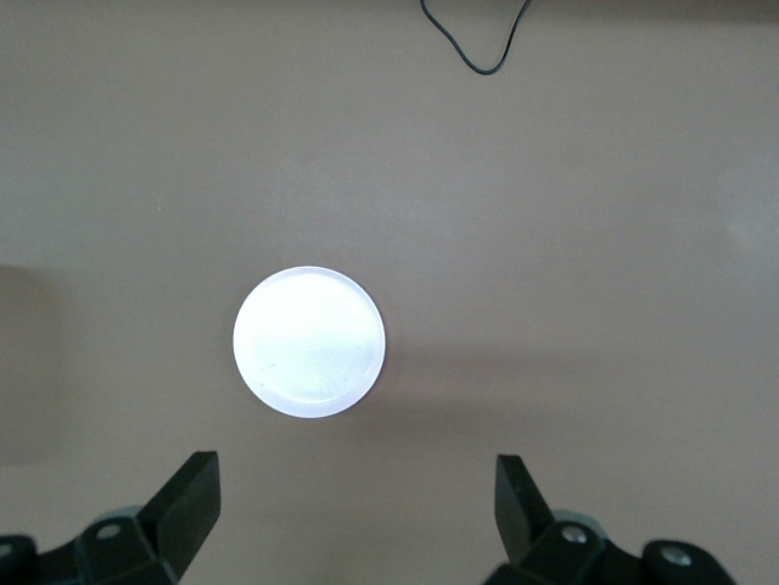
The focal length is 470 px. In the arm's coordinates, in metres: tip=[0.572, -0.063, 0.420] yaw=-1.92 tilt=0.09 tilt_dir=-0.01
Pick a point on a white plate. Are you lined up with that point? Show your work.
White plate: at (309, 341)
Spot straight below the gripper: (391, 332)
Error right in the image ~ -0.101 m
Error up in the image ~ -0.009 m
Image right, in the arm's axes = (cos(yaw), sin(yaw)) = (cos(-1.92), sin(-1.92)) = (-0.342, -0.940)
Image up, in the arm's axes = (-sin(yaw), cos(yaw)) = (0.940, -0.342)
Move = error right * image right + error up * image up = -0.101 * (-0.342, -0.940) + (-0.009) * (0.940, -0.342) = (0.026, 0.098) m
New position = tip + move = (0.572, -0.063) + (0.026, 0.098) = (0.598, 0.035) m
Distance to move = sqrt(0.026**2 + 0.098**2) = 0.101 m
Lined up (within 0.02 m)? 0.101 >= 0.02, so no
